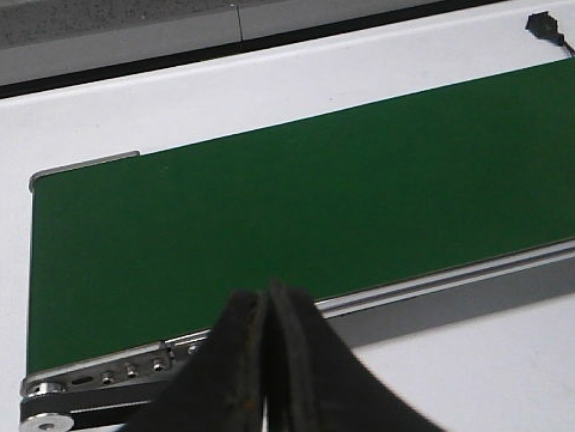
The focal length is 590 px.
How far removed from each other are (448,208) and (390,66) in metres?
0.240

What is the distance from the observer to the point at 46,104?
562mm

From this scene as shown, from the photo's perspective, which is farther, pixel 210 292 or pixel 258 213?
pixel 258 213

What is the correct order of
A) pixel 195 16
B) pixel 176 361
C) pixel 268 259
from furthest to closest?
pixel 195 16 → pixel 268 259 → pixel 176 361

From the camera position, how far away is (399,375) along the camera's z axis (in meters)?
0.387

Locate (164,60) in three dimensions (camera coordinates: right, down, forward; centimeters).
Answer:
(-12.5, -15.8, 59.0)

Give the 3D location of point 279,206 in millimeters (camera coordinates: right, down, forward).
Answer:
(-6, -6, 386)

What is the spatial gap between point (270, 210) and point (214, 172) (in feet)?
0.173

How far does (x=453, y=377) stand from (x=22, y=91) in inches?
18.54

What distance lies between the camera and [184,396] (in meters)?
0.074

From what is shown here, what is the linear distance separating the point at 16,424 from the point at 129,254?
0.131 metres

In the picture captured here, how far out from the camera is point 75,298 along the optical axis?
35.0 cm

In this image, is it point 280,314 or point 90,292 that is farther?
point 90,292

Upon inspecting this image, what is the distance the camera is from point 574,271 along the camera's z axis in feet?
1.386

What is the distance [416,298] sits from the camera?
0.373 metres

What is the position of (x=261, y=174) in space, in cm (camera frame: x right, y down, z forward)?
(-1.8, -2.9, 40.4)

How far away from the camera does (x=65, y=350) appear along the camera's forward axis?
1.085ft

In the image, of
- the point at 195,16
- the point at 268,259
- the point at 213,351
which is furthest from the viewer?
the point at 195,16

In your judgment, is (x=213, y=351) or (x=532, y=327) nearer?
(x=213, y=351)

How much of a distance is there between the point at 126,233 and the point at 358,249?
149 mm

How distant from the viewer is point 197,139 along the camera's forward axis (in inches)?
20.60

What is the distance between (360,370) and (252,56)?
54.2 centimetres

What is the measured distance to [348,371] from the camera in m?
0.081
